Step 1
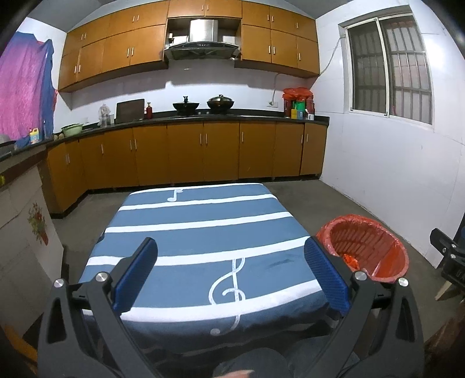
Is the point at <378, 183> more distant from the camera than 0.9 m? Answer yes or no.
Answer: Yes.
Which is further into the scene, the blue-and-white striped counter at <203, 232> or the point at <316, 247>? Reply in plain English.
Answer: Between the blue-and-white striped counter at <203, 232> and the point at <316, 247>, the greater distance from the camera belongs to the blue-and-white striped counter at <203, 232>.
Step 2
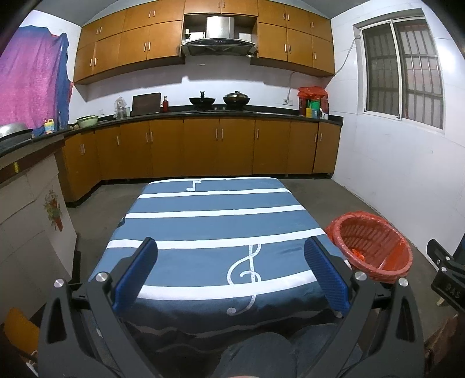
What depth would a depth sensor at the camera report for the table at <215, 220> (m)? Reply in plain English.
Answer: The scene depth at the table at <215, 220> is 0.457 m.
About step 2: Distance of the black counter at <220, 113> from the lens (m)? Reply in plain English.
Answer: The black counter at <220, 113> has a depth from the camera of 1.689 m.
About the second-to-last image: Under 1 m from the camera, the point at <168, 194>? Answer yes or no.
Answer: Yes.
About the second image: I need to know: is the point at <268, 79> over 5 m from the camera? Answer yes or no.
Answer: No.
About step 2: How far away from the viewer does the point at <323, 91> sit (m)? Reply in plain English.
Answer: Measured from the camera, the point at <323, 91> is 1.978 m away.
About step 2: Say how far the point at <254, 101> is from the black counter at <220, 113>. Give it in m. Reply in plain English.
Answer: The Euclidean distance from the point at <254, 101> to the black counter at <220, 113> measures 0.744 m.
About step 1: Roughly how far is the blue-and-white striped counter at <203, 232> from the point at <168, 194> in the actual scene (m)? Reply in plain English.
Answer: Straight-line distance, the blue-and-white striped counter at <203, 232> to the point at <168, 194>: 0.272 m.
